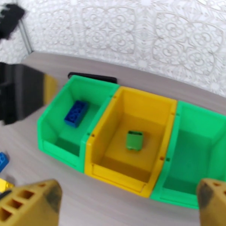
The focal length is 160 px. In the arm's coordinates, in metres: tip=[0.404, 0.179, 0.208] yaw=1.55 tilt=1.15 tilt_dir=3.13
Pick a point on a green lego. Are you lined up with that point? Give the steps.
Green lego: at (135, 140)
Going straight down, the gripper lands at: (134, 208)
Error right in the image ≈ 0.002 m
Error up in the image ≈ 0.128 m
Image right, in the arm's axes = (cos(yaw), sin(yaw)) = (cos(1.55), sin(1.55)) = (0.021, 1.000)
Image up, in the arm's axes = (-sin(yaw), cos(yaw)) = (-1.000, 0.021)
Move = error right × image right + error up × image up = 0.002 × (0.021, 1.000) + 0.128 × (-1.000, 0.021) = (-0.128, 0.005) m
Goal = tip + move = (0.404, 0.179) + (-0.128, 0.005) = (0.276, 0.184) m
Length of the move = √((-0.128)² + 0.005²) = 0.128 m
Lined up (within 0.02 m)? 0.128 ≥ 0.02, so no
